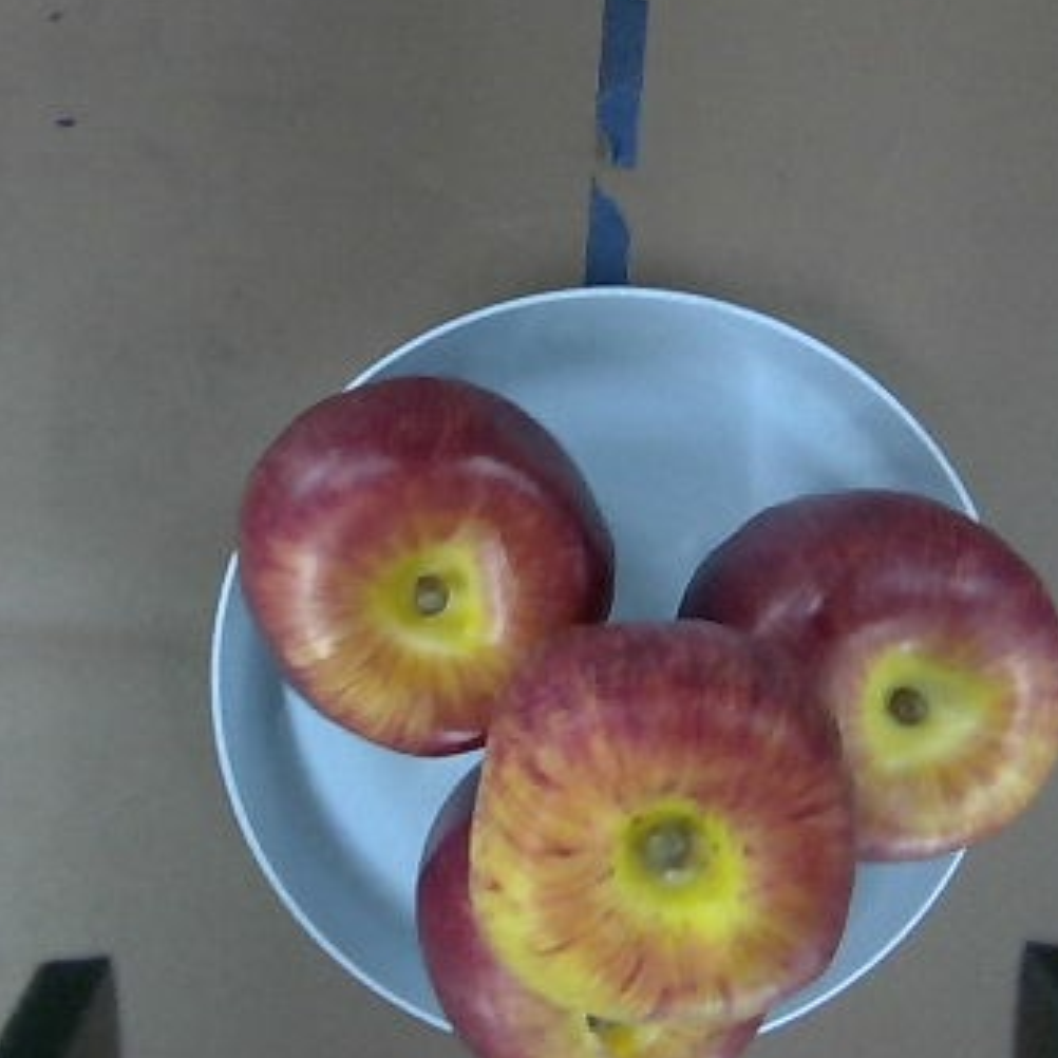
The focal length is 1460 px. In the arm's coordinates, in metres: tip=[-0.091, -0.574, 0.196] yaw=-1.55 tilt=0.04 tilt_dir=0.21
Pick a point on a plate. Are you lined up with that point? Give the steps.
Plate: at (701, 410)
Spot straight below the gripper: (533, 810)
Error right in the picture ≈ 0.046 m
Error up in the picture ≈ 0.058 m
Picture right, in the arm's axes = (cos(yaw), sin(yaw)) = (cos(-1.55), sin(-1.55)) = (0.021, -1.000)
Picture up, in the arm's axes = (-sin(yaw), cos(yaw)) = (1.000, 0.021)
Move = error right × picture right + error up × picture up = 0.046 × (0.021, -1.000) + 0.058 × (1.000, 0.021) = (0.059, -0.045) m
Goal = tip + move = (-0.091, -0.574) + (0.059, -0.045) = (-0.032, -0.619) m
Length of the move = √(0.059² + (-0.045)²) = 0.074 m
Lined up (within 0.02 m)? 0.074 ≥ 0.02, so no
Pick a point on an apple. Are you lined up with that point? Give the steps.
Apple: at (920, 622)
Spot straight below the gripper: (533, 810)
Error right in the picture ≈ 0.078 m
Error up in the picture ≈ 0.017 m
Picture right, in the arm's axes = (cos(yaw), sin(yaw)) = (cos(-1.55), sin(-1.55)) = (0.021, -1.000)
Picture up, in the arm's axes = (-sin(yaw), cos(yaw)) = (1.000, 0.021)
Move = error right × picture right + error up × picture up = 0.078 × (0.021, -1.000) + 0.017 × (1.000, 0.021) = (0.019, -0.078) m
Goal = tip + move = (-0.091, -0.574) + (0.019, -0.078) = (-0.072, -0.652) m
Length of the move = √(0.019² + (-0.078)²) = 0.080 m
Lined up (within 0.02 m)? 0.080 ≥ 0.02, so no
